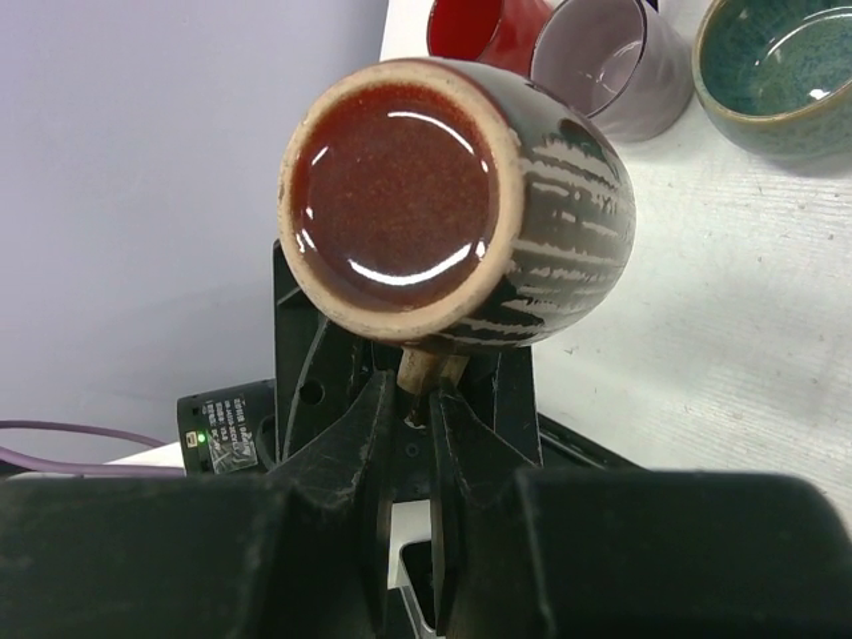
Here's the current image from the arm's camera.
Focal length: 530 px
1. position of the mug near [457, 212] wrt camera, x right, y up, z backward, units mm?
(6, 19, -95)
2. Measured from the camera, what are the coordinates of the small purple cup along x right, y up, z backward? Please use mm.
(145, 205, -408)
